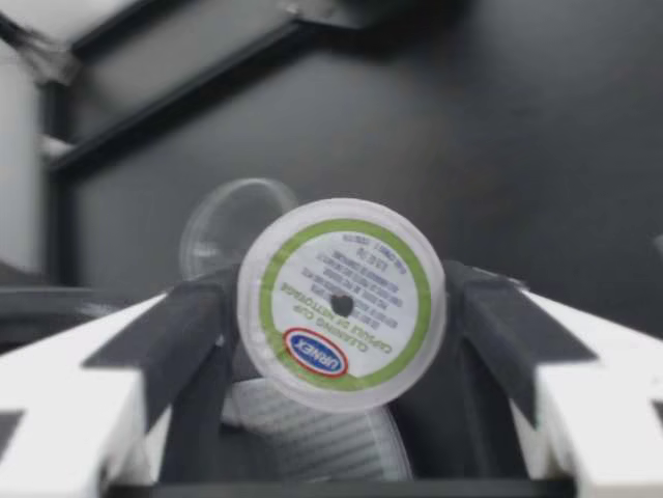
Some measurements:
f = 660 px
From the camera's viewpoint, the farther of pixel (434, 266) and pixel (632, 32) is pixel (632, 32).
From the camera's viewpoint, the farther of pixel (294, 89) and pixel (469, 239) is pixel (294, 89).
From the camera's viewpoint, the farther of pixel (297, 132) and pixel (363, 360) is pixel (297, 132).
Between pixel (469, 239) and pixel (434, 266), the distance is 13.4 inches.
